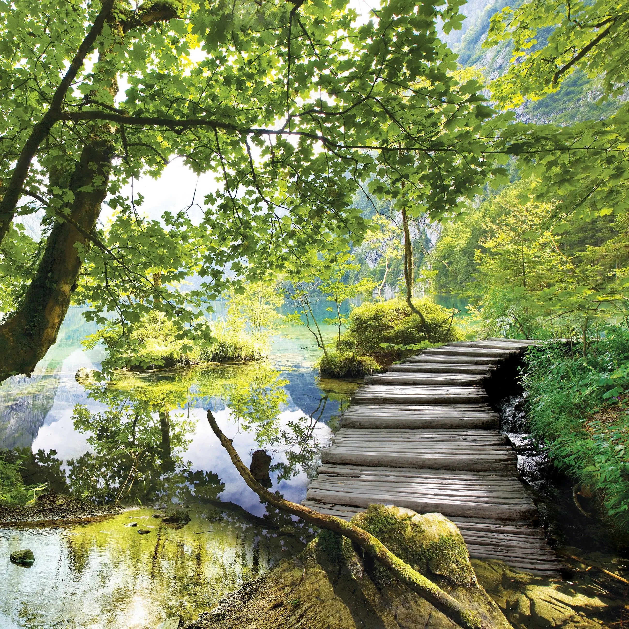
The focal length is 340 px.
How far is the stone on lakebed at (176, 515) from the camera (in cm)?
386.3
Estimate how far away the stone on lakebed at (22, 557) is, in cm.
280.9
